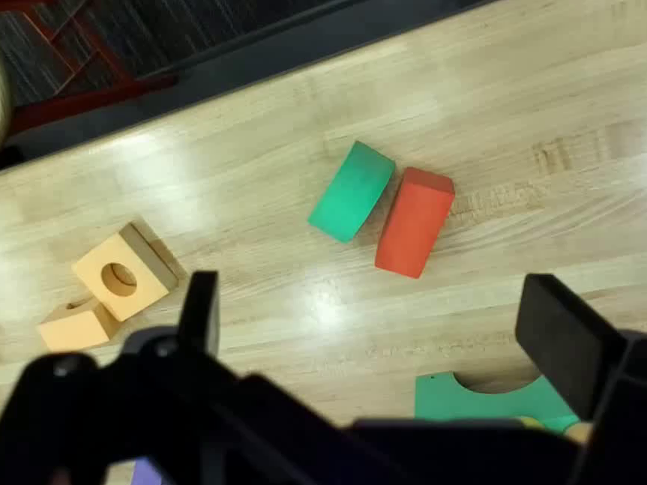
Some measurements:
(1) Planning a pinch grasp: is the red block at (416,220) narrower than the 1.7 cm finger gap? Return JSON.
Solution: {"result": false}
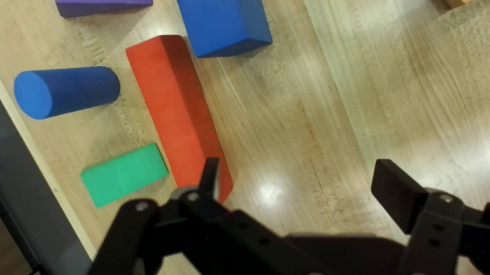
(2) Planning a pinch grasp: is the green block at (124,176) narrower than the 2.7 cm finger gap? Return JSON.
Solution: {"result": false}
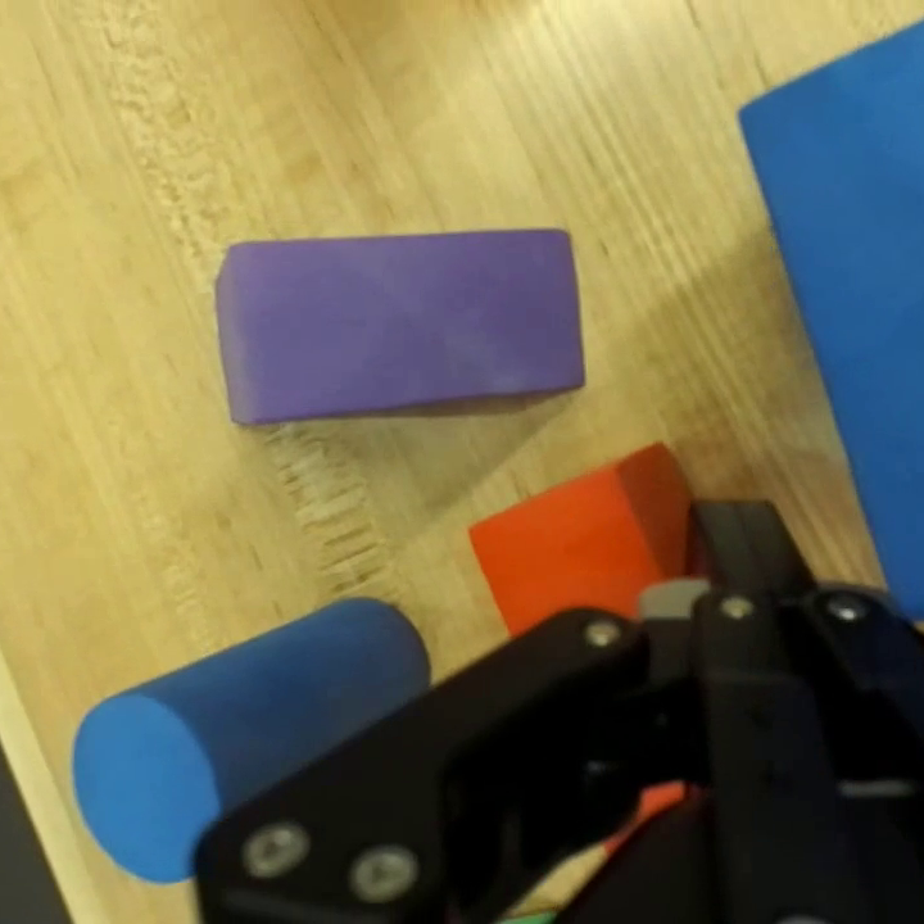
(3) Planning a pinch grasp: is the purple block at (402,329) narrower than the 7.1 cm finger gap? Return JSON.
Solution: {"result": true}
